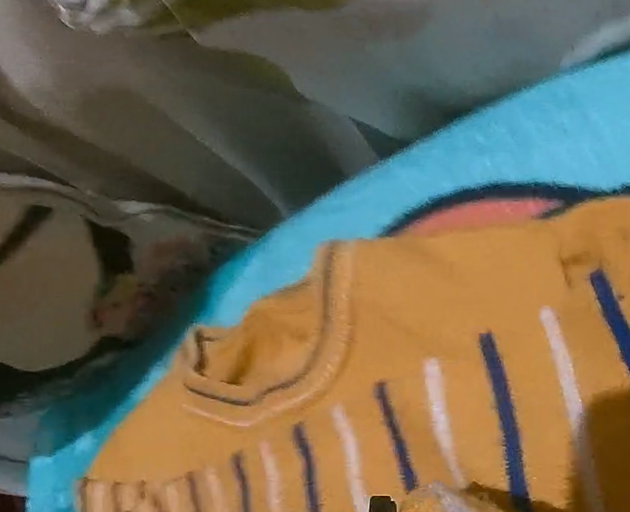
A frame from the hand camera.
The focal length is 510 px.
The teal blanket at pixel (571,102) has a depth from the camera of 18.8 cm.
Comparing how far the orange sweater at pixel (489,389) and pixel (265,47) are from the camera, the farther is pixel (265,47).
The picture puts pixel (90,340) at a depth of 33.3 cm.
Pixel (108,297) has a depth from the camera of 31.8 cm.
The distance from the camera to pixel (137,296) is 33.4 cm.
From the viewpoint of this photo, pixel (137,141) is 29.5 cm away.
Pixel (329,437) has a depth from the camera of 17.6 cm.
